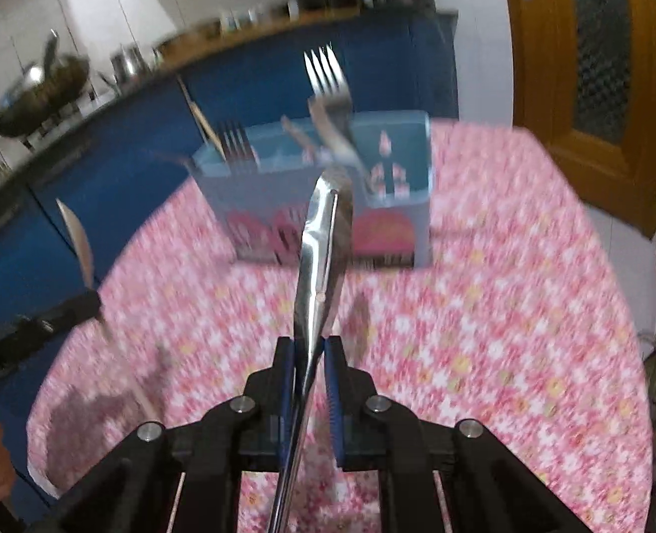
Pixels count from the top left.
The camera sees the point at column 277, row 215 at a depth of 0.24 m.
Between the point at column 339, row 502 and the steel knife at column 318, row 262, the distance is 0.14 m.
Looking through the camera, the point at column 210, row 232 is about 0.35 m away.
